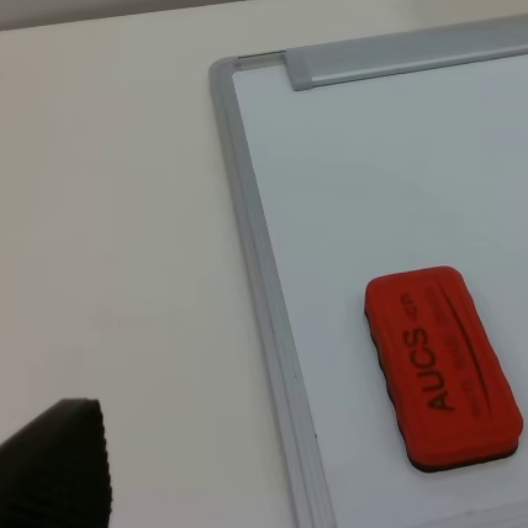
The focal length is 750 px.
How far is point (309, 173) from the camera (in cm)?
49.4
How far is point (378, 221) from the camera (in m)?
0.466
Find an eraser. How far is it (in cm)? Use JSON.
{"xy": [449, 391], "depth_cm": 36.5}
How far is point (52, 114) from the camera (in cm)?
53.7
